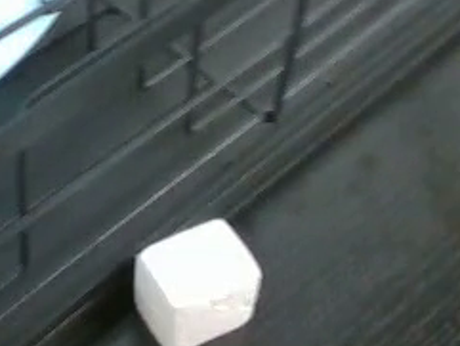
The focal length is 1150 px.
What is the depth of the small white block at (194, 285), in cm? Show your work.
Actual size ≈ 4.8 cm
Opposite edges: (138, 311), (255, 259)
Size in pixels = √((255 − 138)² + (311 − 259)²) = 128 px
Depth = focal length × actual size / size in pixels = 1150 × 4.8 / 128 = 43.1 cm
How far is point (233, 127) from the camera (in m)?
0.499
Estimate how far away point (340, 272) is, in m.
0.453
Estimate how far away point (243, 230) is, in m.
0.462
